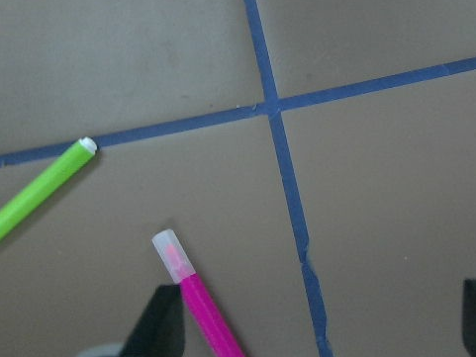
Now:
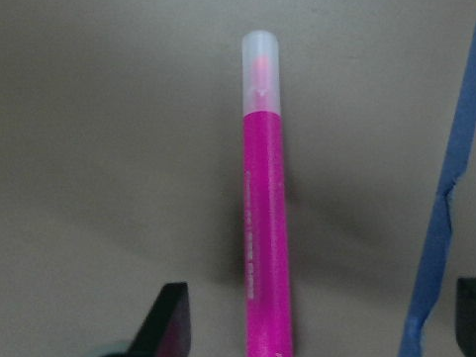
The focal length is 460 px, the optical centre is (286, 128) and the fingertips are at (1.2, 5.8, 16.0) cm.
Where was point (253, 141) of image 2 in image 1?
[189, 299]
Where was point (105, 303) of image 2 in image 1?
out of view
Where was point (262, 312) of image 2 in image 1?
out of view
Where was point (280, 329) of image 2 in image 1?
out of view
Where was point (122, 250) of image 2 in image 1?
out of view
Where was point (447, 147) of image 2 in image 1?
[294, 232]
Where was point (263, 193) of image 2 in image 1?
[211, 328]
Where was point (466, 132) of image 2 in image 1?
[299, 218]
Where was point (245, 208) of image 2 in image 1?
[206, 340]
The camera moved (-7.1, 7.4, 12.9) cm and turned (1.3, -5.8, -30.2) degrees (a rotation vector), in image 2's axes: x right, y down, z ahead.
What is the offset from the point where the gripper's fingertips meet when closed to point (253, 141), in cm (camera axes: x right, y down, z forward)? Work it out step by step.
In image 1: (189, 299)
Lens distortion: small
With the camera's turn undone = (189, 299) rotated by (-1.3, 5.8, 30.2) degrees = (161, 247)
Shift in y = 247 - 141 = 106 px
Pixels from centre = 247 - 128 = 119 px
Depth = (focal length * move down - pixels from centre * move ahead) / shift = (460 * 7.4 - 119 * 12.9) / 106 = (3404 - 1535.1) / 106 = 1868.9 / 106 = 17.6 cm
Right of the camera = (x - centre x) * depth / focal length = (253 - 286) * 17.6 / 460 = -1.3 cm
Down from the camera = (y - centre y) * depth / focal length = (141 - 128) * 17.6 / 460 = 0.5 cm
Offset = (right, down, depth) - fingertips = (-1.3, 0.5, 17.6) - (1.2, 5.8, 16.0) = (-2.5, -5.3, 1.6) cm
Would closing now pinch that exact spot? no
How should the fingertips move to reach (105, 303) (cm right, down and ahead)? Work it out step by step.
In image 1: out of view, so can't triangulate
Depth by eye: about 17.1 cm
Right of the camera = (x - centre x) * depth / focal length = (105 - 286) * 17.1 / 460 = -6.7 cm
Down from the camera = (y - centre y) * depth / focal length = (303 - 128) * 17.1 / 460 = 6.5 cm
Offset = (right, down, depth) - fingertips = (-6.7, 6.5, 17.1) - (1.2, 5.8, 16.0) = (-7.9, 0.7, 1.1) cm
Would closing now pinch that exact spot? no
